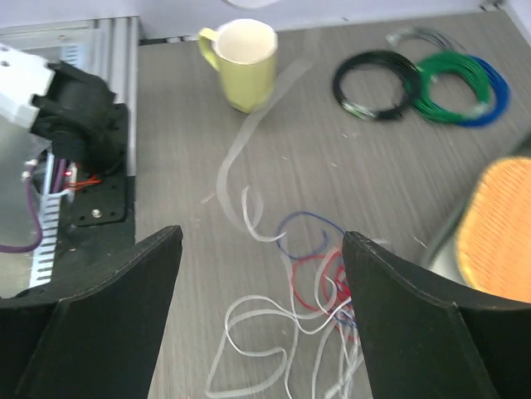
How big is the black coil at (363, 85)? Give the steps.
True size ~ 13.8 cm
Endpoints: (332, 85), (420, 85)
Apparent size = 420 - 332 = 88 px
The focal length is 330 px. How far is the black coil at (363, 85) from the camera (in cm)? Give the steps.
Distance from the camera = focal length * true size / apparent size = 330 * 13.8 / 88 = 51.8 cm
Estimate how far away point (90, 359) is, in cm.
7.5
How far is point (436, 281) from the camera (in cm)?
8.7
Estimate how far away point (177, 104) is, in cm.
51.8
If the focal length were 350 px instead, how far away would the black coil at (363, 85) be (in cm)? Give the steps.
Distance from the camera = focal length * true size / apparent size = 350 * 13.8 / 88 = 54.9 cm
